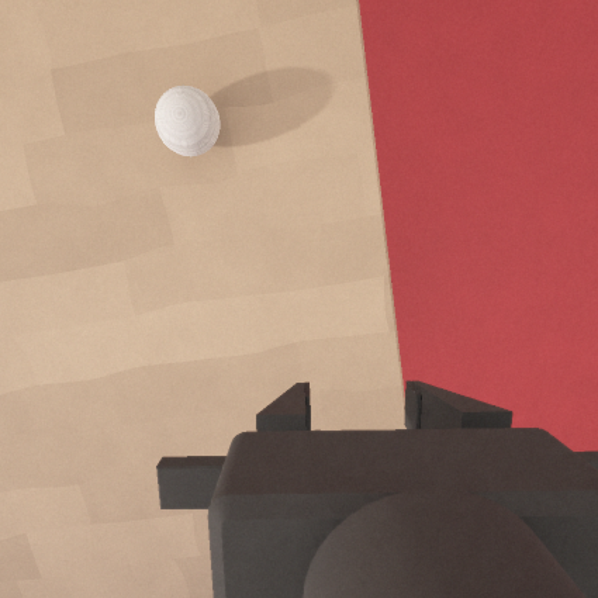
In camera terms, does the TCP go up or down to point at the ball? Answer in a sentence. The answer is up.
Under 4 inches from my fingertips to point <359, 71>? No.
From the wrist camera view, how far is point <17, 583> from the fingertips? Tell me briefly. Estimated at 15.5 inches.
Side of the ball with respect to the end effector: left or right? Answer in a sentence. That's left.
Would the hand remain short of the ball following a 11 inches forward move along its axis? No.
